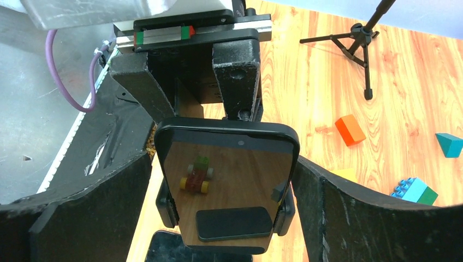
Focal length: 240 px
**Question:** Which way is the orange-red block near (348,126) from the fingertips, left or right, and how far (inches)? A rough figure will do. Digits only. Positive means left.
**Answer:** -8

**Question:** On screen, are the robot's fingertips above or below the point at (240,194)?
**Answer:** above

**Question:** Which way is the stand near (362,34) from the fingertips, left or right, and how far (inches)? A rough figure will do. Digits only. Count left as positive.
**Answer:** -10

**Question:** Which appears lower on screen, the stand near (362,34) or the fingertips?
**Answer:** the fingertips

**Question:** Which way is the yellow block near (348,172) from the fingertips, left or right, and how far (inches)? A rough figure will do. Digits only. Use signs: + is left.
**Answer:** -8

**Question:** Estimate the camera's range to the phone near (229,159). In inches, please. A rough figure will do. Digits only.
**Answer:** 5

